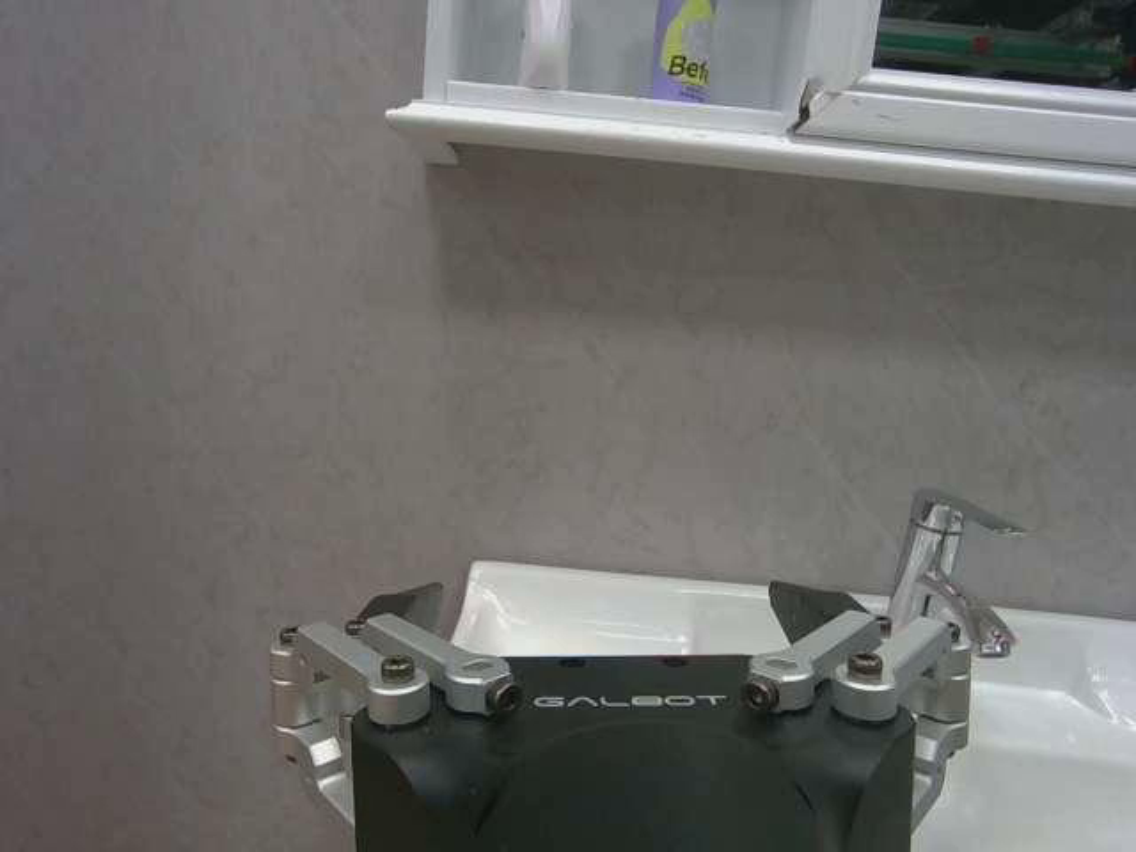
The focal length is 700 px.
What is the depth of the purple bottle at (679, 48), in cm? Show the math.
True size ≈ 4.2 cm
Edges: (656, 46), (710, 52)
Size in pixels = √((710 − 656)² + (52 − 46)²) = 54 px
Depth = focal length × true size / size in pixels = 700 × 4.2 / 54 = 54.4 cm
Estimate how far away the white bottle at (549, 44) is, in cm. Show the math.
True size ≈ 3.4 cm
Edges: (524, 44), (570, 44)
Size in pixels = 570 − 524 = 46 px
Depth = focal length × true size / size in pixels = 700 × 3.4 / 46 = 51.7 cm
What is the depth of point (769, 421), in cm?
65.0
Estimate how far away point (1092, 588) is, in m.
0.672
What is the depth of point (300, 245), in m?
0.631
